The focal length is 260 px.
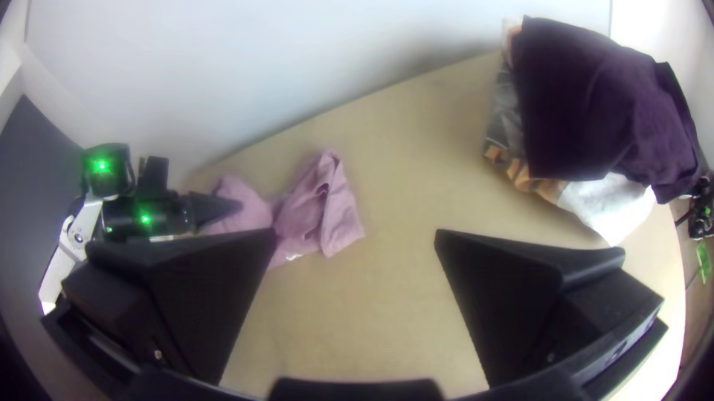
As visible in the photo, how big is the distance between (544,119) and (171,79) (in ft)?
2.895

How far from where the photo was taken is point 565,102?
0.571 feet

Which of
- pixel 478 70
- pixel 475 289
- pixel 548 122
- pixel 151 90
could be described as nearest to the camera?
pixel 475 289

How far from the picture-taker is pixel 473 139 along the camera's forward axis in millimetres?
361

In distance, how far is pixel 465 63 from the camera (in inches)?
17.41

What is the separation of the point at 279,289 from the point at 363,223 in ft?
0.632

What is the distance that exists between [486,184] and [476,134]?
0.087 metres

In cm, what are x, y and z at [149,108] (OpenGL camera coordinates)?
(-75.7, 22.5, -68.1)

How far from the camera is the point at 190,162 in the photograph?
96.1 centimetres

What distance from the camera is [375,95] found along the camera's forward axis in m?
0.521

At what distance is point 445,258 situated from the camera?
0.096 m

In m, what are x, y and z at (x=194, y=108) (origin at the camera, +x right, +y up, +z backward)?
(-0.540, 0.204, -0.703)

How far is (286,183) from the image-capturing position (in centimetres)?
52.3

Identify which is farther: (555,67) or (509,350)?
(555,67)

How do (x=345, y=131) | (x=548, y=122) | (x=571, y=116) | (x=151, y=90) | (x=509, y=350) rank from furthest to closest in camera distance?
1. (x=151, y=90)
2. (x=345, y=131)
3. (x=548, y=122)
4. (x=571, y=116)
5. (x=509, y=350)

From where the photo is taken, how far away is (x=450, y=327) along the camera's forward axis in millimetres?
249

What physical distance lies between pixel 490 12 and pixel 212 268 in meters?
0.658

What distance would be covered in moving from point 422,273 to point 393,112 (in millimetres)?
295

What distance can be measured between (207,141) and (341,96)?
0.554m

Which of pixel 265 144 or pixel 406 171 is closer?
pixel 406 171

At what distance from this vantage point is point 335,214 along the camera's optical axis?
39.1 centimetres

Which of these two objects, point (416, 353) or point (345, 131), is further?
point (345, 131)

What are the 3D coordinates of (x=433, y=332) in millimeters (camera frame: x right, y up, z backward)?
(92, -197, -255)
